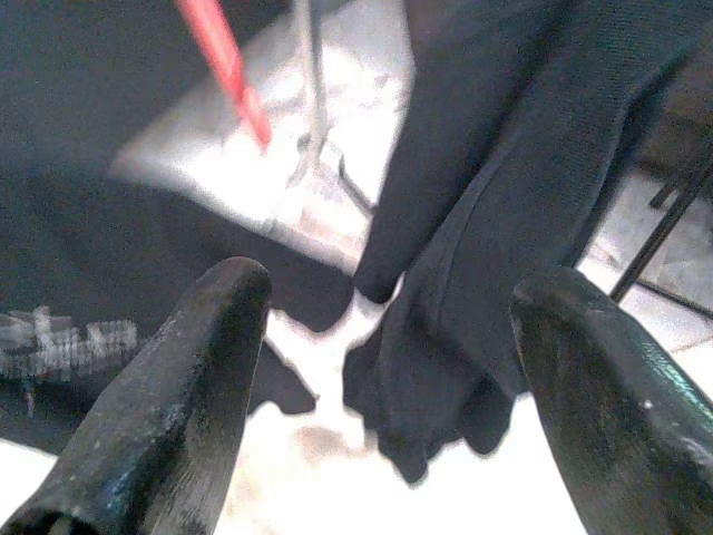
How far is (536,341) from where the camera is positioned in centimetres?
8.8

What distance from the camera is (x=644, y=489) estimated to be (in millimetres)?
60

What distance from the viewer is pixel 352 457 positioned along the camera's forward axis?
737 mm

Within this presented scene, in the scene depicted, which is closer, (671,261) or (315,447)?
(315,447)

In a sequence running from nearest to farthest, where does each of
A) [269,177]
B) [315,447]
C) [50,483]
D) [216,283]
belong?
[50,483], [216,283], [315,447], [269,177]

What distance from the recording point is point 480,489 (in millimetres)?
698

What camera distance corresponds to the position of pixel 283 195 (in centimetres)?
100.6

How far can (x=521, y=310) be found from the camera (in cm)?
9.3

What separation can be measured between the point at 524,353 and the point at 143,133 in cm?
90.2

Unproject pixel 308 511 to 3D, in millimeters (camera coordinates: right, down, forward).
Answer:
(-79, 377, 704)

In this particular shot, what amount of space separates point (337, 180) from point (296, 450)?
568 millimetres

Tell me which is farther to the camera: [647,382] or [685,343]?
[685,343]

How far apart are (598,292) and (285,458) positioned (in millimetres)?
747

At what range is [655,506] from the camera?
59 millimetres

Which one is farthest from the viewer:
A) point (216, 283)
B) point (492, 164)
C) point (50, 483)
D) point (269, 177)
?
point (269, 177)

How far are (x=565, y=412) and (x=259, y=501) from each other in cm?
75.2

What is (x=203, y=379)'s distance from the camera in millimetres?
63

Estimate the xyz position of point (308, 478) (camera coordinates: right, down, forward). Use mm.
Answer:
(-81, 336, 726)

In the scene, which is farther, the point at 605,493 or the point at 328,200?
the point at 328,200

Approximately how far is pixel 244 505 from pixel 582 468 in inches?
29.92

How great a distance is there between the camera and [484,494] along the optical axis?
0.694m

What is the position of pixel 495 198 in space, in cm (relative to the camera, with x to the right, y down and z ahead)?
(5.5, -2.9, 17.7)
